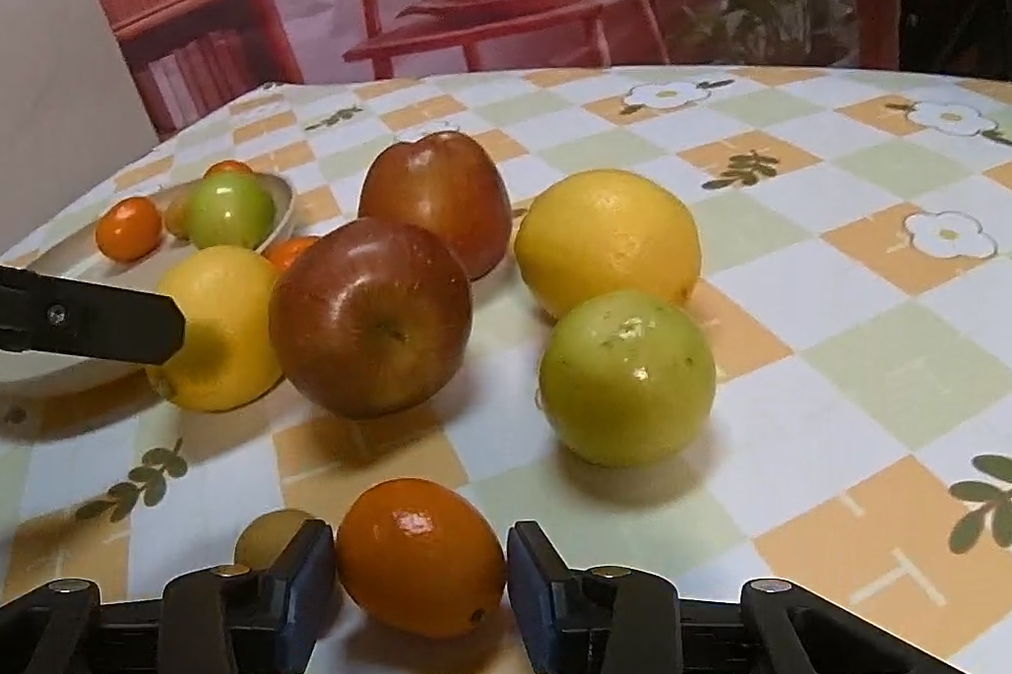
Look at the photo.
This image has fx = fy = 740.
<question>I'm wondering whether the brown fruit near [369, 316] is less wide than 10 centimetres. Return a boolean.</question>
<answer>true</answer>
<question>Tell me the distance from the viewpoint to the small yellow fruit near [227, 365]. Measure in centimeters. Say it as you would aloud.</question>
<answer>twenty-five centimetres</answer>
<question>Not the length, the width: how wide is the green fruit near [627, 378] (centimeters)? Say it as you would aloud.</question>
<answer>five centimetres</answer>
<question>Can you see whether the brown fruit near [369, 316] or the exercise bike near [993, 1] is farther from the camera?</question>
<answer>the exercise bike</answer>
